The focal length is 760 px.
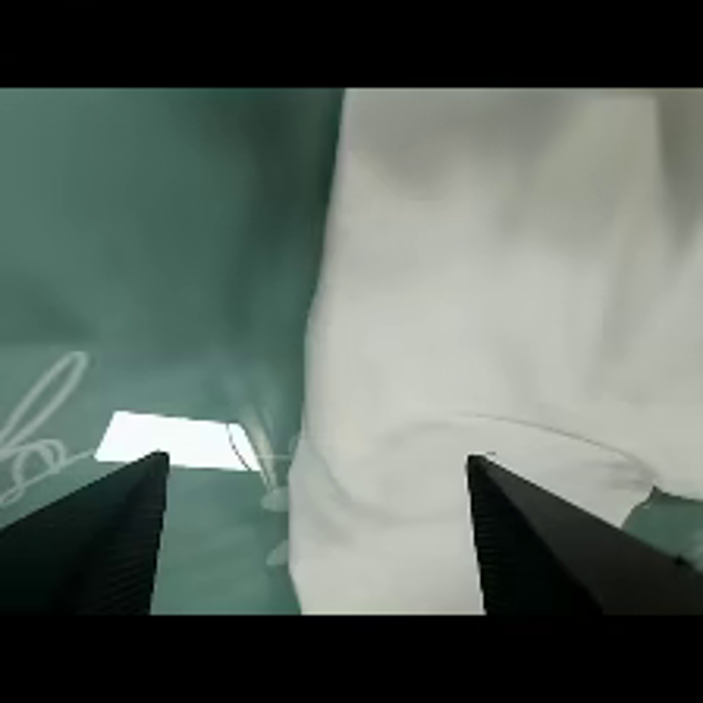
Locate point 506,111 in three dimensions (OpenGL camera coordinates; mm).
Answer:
(49, 70, -208)

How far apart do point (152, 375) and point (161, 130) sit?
0.062 m

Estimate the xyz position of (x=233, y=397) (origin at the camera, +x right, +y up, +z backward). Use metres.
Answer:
(-0.026, -0.009, -0.210)

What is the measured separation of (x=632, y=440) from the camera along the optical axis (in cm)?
34.3

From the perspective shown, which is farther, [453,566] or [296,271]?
[453,566]

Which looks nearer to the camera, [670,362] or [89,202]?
[89,202]

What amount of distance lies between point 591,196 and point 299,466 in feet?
0.419

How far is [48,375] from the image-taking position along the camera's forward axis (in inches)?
7.04

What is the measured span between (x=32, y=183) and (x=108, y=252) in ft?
0.073

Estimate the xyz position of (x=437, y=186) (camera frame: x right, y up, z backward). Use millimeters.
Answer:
(31, 49, -209)

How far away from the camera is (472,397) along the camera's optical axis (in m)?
0.264

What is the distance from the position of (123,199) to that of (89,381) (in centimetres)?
4.7

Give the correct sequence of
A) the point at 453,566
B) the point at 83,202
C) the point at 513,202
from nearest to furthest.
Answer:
the point at 83,202 → the point at 513,202 → the point at 453,566

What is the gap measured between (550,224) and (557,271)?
0.78 inches

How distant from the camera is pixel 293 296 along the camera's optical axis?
0.667 feet

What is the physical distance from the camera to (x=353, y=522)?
0.867ft

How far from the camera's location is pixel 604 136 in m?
0.232

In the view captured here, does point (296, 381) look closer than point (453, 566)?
Yes

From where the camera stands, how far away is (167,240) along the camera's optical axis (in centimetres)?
17.6

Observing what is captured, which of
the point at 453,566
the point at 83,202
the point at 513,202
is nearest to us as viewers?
the point at 83,202

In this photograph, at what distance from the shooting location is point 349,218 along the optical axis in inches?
7.86

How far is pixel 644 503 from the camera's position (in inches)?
15.27

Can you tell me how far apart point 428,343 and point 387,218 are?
0.050 meters
